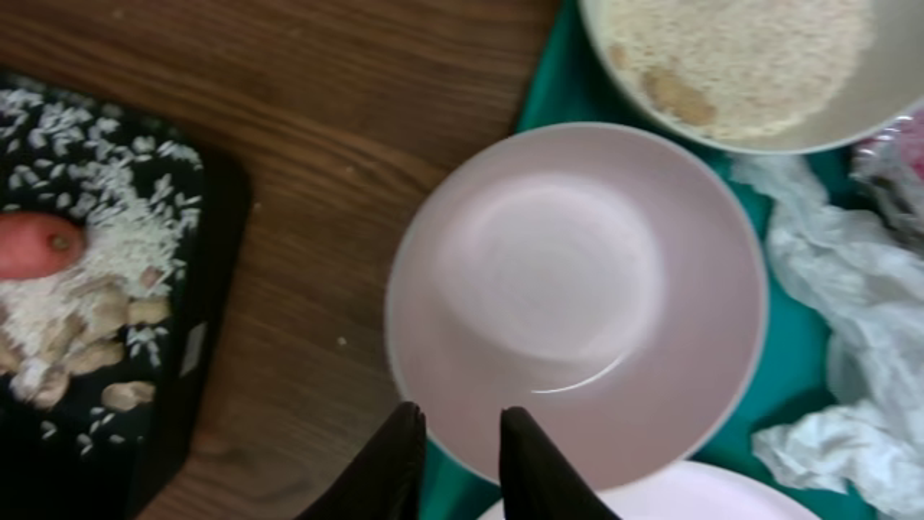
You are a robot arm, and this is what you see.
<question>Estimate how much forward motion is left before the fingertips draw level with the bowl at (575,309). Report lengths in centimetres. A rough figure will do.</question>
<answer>The approach-axis offset between the TCP and the bowl at (575,309) is 9 centimetres.</answer>
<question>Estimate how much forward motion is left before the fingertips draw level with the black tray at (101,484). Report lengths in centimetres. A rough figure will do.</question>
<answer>The approach-axis offset between the TCP and the black tray at (101,484) is 9 centimetres.</answer>
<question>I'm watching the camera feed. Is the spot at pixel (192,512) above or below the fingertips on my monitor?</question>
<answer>In the photo, the spot at pixel (192,512) is below the fingertips.</answer>
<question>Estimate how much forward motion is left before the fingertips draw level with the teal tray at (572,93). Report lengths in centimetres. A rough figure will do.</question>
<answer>The approach-axis offset between the TCP and the teal tray at (572,93) is 13 centimetres.</answer>
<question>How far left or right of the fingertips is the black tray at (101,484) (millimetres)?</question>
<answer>Measured sideways from the fingers, the position of the black tray at (101,484) is 180 millimetres to the left.</answer>
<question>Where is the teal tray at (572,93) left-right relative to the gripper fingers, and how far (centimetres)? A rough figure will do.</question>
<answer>The side offset from the fingertips to the teal tray at (572,93) works out to 4 centimetres to the right.</answer>
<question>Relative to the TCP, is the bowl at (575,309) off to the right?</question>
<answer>yep</answer>
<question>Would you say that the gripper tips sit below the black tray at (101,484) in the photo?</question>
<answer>Nope.</answer>
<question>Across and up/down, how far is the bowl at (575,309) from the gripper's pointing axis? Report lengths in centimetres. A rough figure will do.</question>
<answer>To center the bowl at (575,309) on the tool axis, the gripper moves 5 centimetres to the right and 3 centimetres down.</answer>
